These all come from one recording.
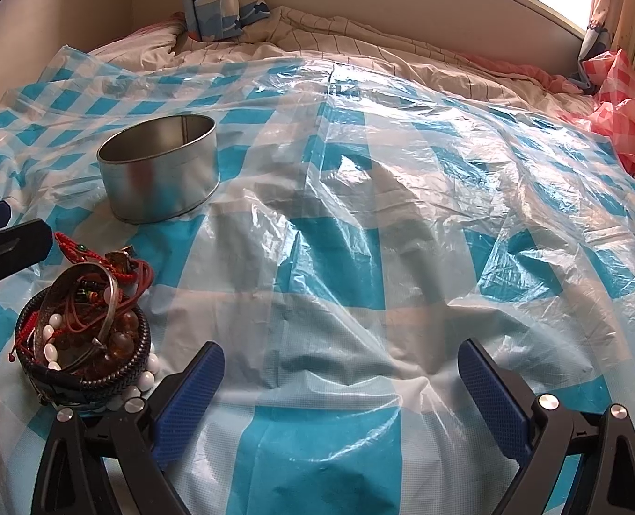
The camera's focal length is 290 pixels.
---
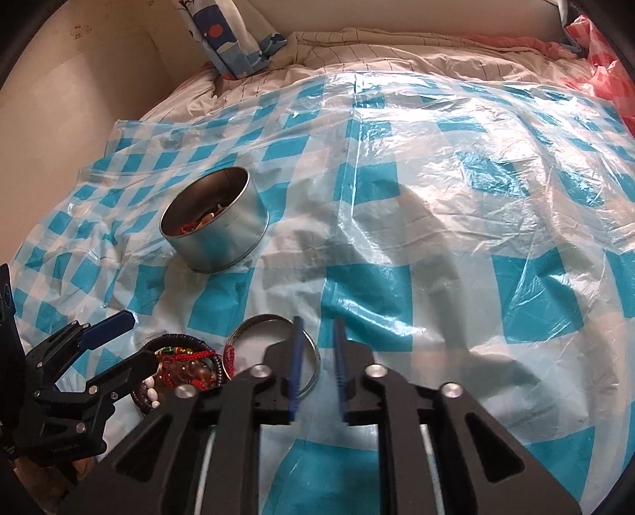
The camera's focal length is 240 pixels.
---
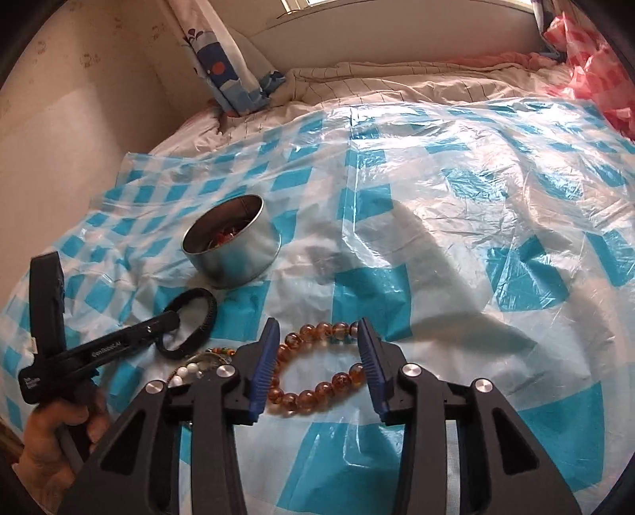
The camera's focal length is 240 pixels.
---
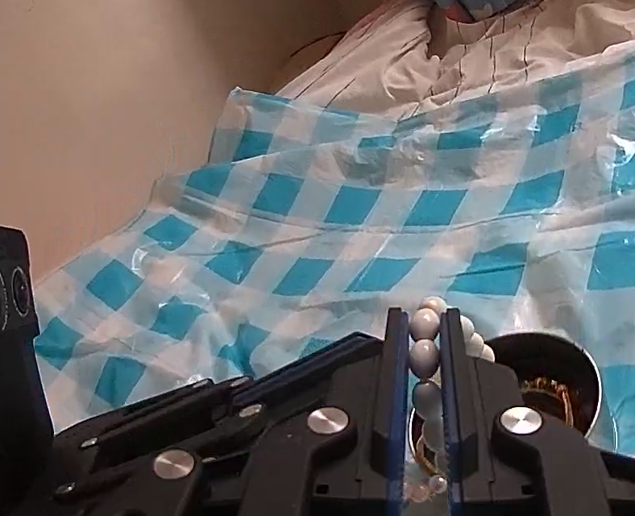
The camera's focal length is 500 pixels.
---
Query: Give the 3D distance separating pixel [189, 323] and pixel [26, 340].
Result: About 40.9 cm.
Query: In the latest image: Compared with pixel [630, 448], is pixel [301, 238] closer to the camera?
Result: No.
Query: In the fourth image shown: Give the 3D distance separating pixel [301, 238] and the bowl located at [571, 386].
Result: About 40.7 cm.
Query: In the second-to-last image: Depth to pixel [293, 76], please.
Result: About 77.4 cm.
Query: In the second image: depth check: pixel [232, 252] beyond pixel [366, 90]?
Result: No.
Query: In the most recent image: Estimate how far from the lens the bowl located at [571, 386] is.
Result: About 21.5 cm.
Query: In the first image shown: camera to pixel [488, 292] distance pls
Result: About 12.7 cm.
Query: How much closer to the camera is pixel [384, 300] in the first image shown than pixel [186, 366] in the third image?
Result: 2.9 cm.
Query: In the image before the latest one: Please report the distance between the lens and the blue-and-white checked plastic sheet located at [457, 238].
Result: About 15.0 cm.
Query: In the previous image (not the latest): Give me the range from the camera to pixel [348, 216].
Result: About 22.0 cm.
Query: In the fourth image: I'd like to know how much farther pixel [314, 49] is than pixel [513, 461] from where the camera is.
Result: About 96.4 cm.
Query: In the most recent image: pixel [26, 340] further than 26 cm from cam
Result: No.
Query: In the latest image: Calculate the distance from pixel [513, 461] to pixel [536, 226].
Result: About 33.6 cm.
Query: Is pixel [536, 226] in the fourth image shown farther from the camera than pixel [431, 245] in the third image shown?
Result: Yes.
